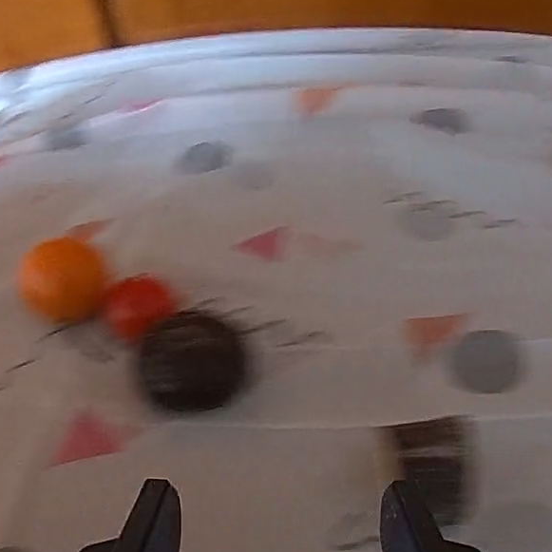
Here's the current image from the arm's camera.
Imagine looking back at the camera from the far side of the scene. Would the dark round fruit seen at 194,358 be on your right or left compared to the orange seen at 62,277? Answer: left
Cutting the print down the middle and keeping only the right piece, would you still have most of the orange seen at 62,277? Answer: no
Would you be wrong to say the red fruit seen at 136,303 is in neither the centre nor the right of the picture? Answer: no
